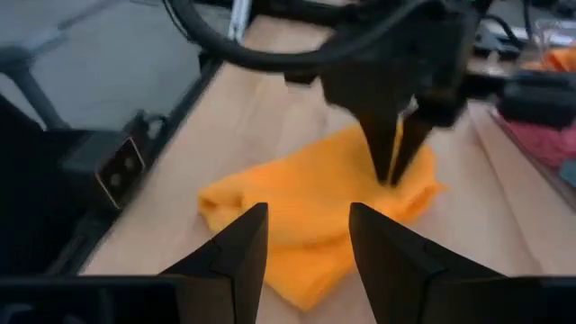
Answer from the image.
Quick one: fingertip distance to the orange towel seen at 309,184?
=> 145 mm.
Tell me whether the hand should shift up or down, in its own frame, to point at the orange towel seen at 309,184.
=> Down.
